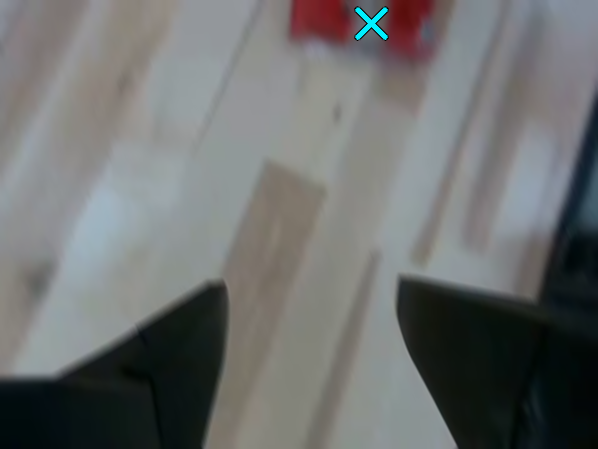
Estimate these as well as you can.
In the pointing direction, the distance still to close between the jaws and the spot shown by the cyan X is 23.5 cm.
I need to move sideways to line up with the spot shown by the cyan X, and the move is 6.2 cm to the right.
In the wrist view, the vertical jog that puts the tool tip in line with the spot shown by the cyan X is 9.7 cm up.
